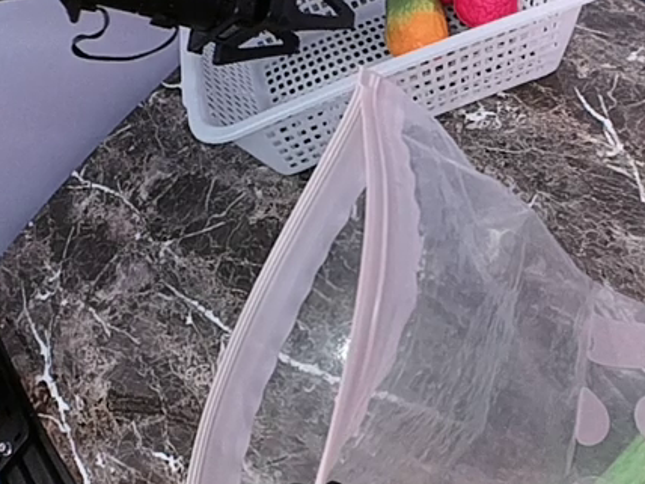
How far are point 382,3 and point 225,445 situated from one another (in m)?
0.521

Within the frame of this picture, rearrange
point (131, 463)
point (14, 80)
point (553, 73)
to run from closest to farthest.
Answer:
point (131, 463), point (553, 73), point (14, 80)

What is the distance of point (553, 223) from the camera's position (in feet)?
1.147

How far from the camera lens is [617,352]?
0.952ft

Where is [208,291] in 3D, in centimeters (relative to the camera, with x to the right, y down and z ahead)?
(-9.5, 4.1, 42.3)

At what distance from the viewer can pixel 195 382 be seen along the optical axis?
38.0 cm

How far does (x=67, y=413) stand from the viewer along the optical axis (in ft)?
1.322

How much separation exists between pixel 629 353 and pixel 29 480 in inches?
19.28

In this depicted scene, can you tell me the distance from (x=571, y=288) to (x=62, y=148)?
2.010ft

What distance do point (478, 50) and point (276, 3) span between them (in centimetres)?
15.1

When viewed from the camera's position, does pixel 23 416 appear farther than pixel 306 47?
No

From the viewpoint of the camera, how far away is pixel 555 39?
0.369 meters

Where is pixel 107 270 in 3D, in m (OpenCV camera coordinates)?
(-0.211, 0.028, 0.477)

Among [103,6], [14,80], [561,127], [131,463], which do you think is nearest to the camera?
[103,6]

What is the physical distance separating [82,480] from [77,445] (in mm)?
32

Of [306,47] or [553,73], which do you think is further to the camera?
[306,47]

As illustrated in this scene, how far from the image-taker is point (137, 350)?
415 mm

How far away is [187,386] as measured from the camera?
381mm

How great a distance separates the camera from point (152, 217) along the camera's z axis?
493mm

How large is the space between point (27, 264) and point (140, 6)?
1.166 ft

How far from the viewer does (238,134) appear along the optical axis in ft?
1.155

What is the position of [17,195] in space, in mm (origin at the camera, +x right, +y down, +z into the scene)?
(-402, -62, 598)
